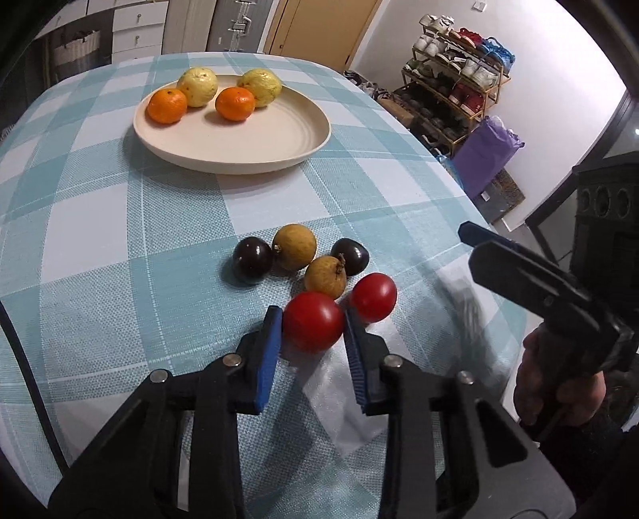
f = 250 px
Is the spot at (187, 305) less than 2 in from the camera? No.
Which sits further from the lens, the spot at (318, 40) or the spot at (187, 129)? The spot at (318, 40).
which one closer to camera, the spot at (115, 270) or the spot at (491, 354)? The spot at (115, 270).
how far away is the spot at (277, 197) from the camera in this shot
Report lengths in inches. 7.3 in.
